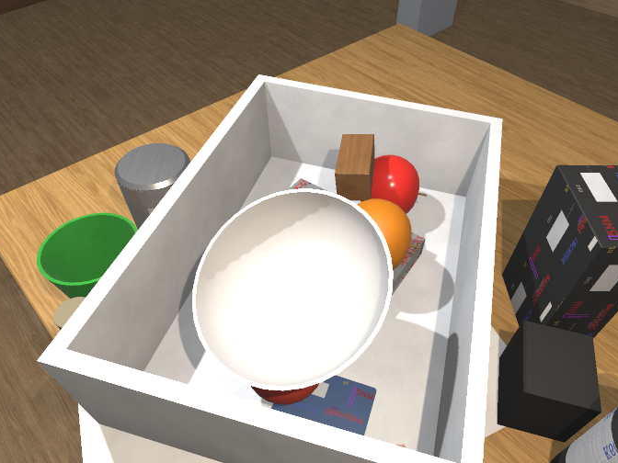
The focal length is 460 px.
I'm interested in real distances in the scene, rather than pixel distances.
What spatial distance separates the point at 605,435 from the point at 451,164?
353mm

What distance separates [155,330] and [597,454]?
0.38 meters

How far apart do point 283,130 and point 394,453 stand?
44.0 centimetres

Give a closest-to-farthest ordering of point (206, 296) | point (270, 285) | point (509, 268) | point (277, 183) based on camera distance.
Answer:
point (206, 296) < point (270, 285) < point (509, 268) < point (277, 183)

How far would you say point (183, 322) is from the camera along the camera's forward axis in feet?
1.57

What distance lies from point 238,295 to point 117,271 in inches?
3.81

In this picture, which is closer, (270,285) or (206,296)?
(206,296)

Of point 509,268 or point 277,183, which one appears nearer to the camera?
point 509,268

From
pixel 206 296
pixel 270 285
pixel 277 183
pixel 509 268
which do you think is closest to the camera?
pixel 206 296

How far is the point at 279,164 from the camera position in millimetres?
645

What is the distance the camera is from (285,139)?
2.054 ft

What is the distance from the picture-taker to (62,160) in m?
1.98

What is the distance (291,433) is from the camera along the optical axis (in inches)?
11.44

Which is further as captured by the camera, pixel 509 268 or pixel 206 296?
pixel 509 268

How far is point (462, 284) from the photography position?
0.45 metres

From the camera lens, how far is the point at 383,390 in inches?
16.78

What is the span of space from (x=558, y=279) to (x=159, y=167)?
0.40m

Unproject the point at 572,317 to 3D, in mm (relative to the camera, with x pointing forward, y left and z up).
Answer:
(404, -240, -78)

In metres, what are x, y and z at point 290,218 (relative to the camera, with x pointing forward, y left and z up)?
(0.400, 0.016, 0.012)

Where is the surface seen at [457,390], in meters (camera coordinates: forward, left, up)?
(0.342, -0.112, -0.121)

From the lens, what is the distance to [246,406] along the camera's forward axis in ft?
0.99

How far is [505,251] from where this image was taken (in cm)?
54.0

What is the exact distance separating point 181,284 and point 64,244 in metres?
0.12
